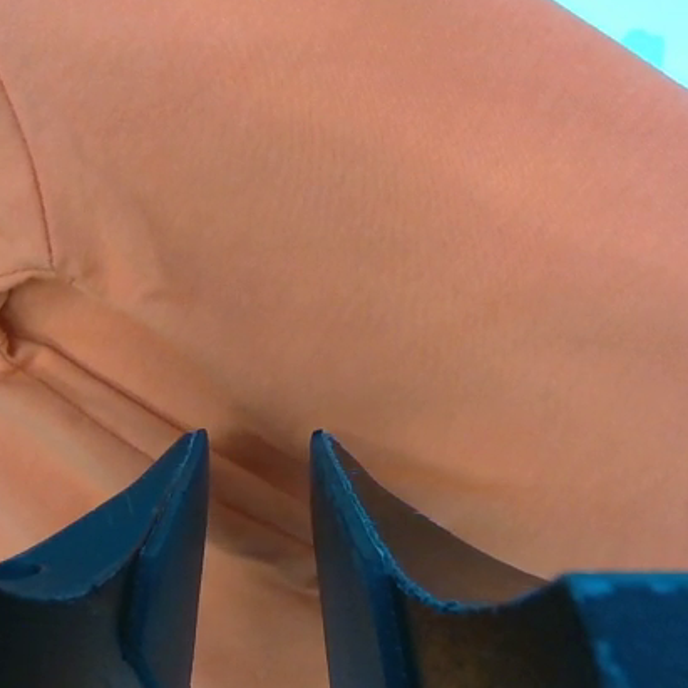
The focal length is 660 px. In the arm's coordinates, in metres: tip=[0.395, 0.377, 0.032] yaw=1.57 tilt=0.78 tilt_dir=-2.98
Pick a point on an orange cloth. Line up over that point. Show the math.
Orange cloth: at (57, 213)
Where the gripper would land: (263, 440)
Offset right in the picture ≈ -0.043 m
Offset up in the picture ≈ 0.053 m
Picture right, in the arm's axes = (cos(yaw), sin(yaw)) = (cos(1.57), sin(1.57)) = (0.001, 1.000)
Picture up, in the arm's axes = (-sin(yaw), cos(yaw)) = (-1.000, 0.001)
Move = offset right · picture right + offset up · picture up = -0.043 · (0.001, 1.000) + 0.053 · (-1.000, 0.001) = (-0.053, -0.043) m
New position = tip + move = (0.395, 0.377) + (-0.053, -0.043) = (0.342, 0.334) m
Distance to move = √((-0.053)² + (-0.043)²) = 0.068 m
Already lined up (within 0.02 m)? 0.068 ≥ 0.02, so no
